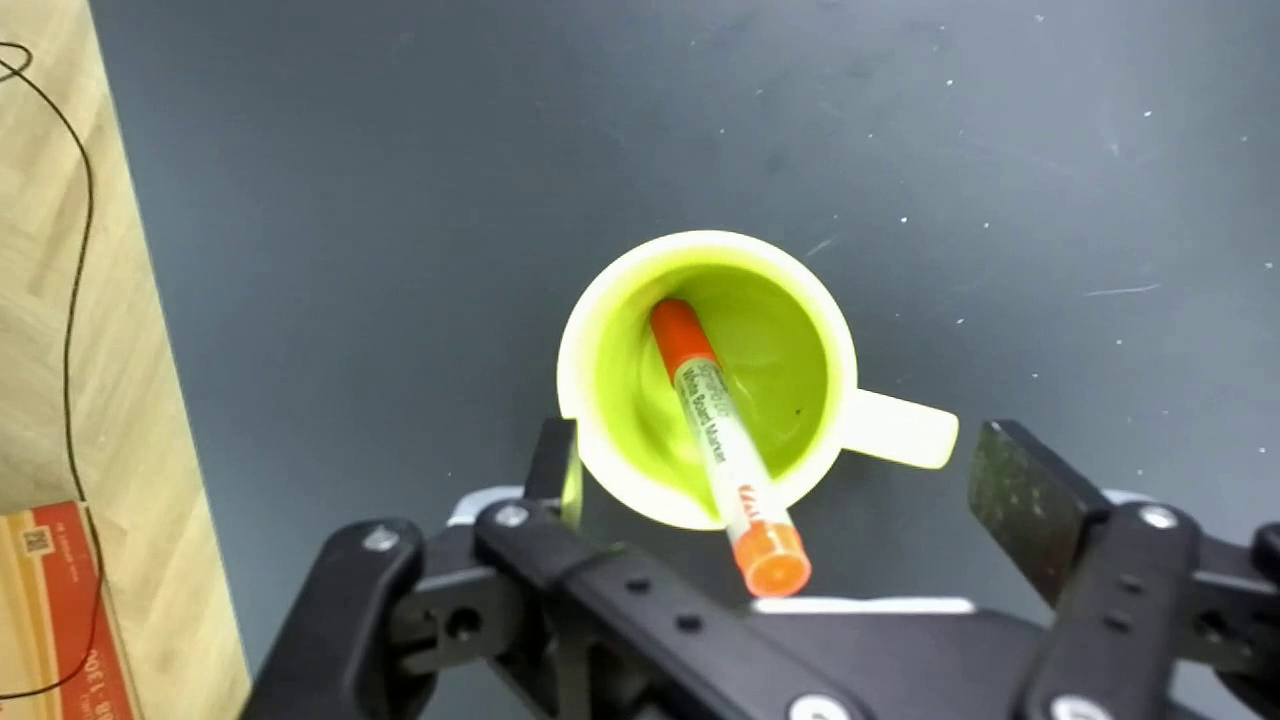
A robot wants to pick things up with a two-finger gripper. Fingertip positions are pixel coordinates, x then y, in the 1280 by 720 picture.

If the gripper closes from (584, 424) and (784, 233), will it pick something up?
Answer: Yes

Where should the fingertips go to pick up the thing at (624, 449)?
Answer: [[686, 580], [896, 313]]

